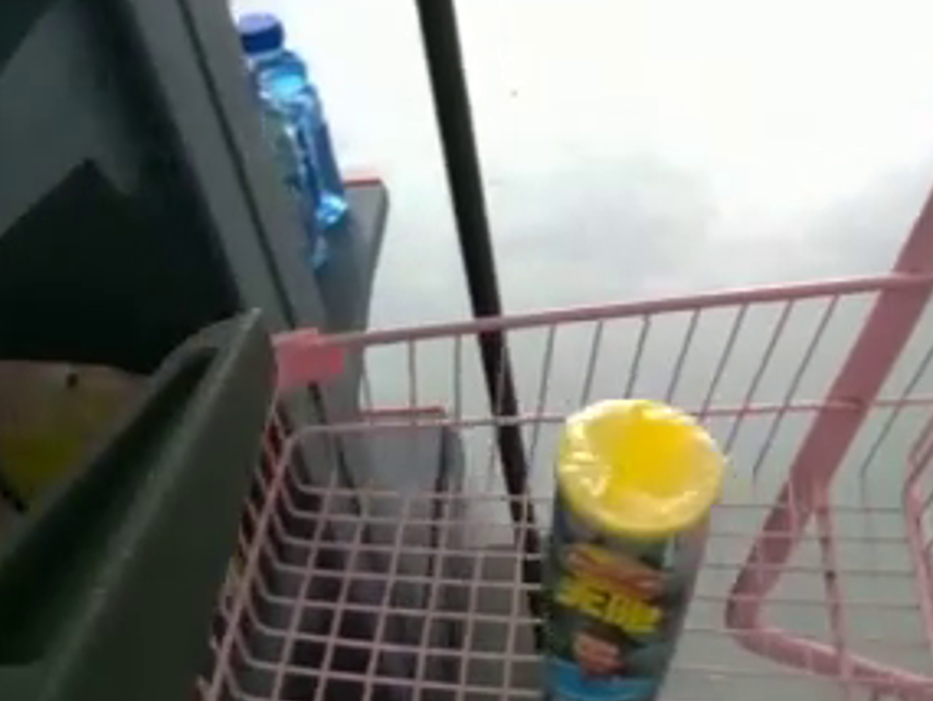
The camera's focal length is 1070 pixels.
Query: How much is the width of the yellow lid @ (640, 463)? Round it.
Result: About 7 cm.
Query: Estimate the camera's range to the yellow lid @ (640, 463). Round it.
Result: About 44 cm.
